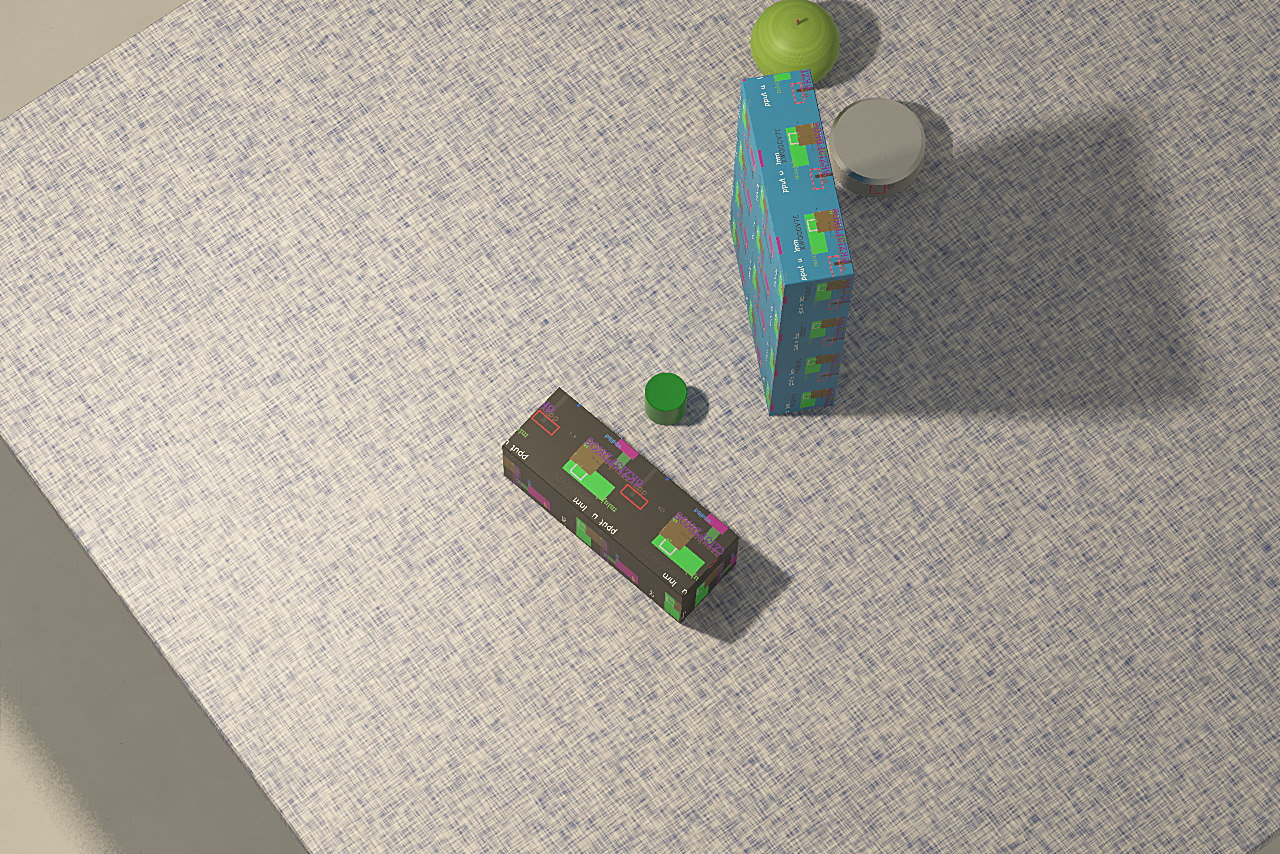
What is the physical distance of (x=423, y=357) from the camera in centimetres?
338.7

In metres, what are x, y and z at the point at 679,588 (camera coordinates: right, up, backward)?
(0.033, -0.134, -3.238)

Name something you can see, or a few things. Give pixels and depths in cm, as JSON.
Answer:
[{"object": "box", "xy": [620, 505], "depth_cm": 326.4}, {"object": "can", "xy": [876, 147], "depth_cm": 342.7}]

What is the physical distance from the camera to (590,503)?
10.710 ft

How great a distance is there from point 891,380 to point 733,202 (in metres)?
0.206

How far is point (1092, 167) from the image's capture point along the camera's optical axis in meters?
3.462

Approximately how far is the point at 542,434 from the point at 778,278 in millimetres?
272

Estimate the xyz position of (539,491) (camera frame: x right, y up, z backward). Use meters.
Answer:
(-0.085, -0.054, -3.306)

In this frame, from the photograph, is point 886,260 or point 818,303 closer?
point 818,303

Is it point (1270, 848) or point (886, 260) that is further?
point (1270, 848)

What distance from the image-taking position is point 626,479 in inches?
128.85

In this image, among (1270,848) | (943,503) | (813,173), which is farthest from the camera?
(1270,848)

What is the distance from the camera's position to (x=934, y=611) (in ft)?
10.856

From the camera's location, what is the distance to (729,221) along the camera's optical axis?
3.438m

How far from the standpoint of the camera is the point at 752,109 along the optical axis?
124.51 inches

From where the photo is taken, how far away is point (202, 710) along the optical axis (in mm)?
3284

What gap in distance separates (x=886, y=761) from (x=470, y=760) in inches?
13.63

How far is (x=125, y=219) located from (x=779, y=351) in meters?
0.611
